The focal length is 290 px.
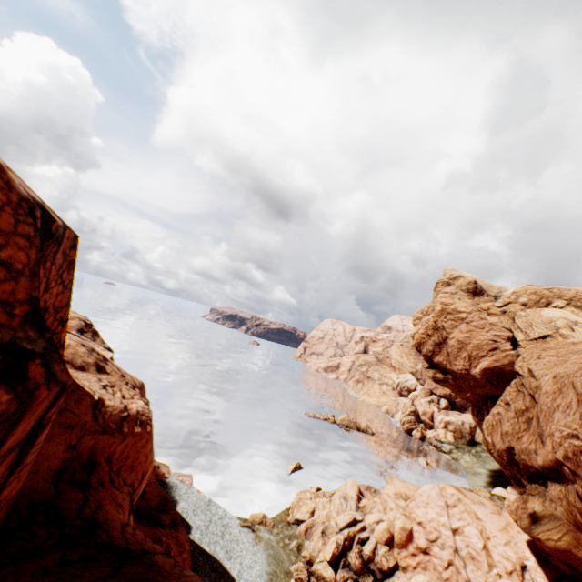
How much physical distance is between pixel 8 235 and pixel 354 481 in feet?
124

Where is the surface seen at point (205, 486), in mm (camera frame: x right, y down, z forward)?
(-10133, 23107, 34312)

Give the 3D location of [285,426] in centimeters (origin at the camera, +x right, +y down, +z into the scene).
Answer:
(-121, 2783, 5956)

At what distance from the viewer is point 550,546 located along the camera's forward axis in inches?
701

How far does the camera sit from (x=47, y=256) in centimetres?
766

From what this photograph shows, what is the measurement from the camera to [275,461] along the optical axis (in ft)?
147

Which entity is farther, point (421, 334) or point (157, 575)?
point (421, 334)

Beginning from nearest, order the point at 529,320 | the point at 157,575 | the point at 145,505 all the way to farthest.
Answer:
1. the point at 157,575
2. the point at 145,505
3. the point at 529,320

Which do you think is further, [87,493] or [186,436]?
[186,436]

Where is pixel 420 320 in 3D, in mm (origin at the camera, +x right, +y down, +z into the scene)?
(27568, 6287, 61906)

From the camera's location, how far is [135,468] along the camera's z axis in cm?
1211

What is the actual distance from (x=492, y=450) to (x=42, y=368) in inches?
1221

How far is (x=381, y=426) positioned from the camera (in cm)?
7900

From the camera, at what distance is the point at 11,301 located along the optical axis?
5.15m

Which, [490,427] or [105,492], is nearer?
[105,492]

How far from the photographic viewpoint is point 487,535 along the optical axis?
74.9 ft

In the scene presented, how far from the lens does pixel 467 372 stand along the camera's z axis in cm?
4912

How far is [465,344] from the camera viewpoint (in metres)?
50.2

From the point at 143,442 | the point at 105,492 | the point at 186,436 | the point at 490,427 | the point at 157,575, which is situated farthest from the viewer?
the point at 186,436

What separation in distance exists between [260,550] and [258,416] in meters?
35.0

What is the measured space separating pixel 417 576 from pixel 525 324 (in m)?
43.4

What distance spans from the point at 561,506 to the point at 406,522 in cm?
1373

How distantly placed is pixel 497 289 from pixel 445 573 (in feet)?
189
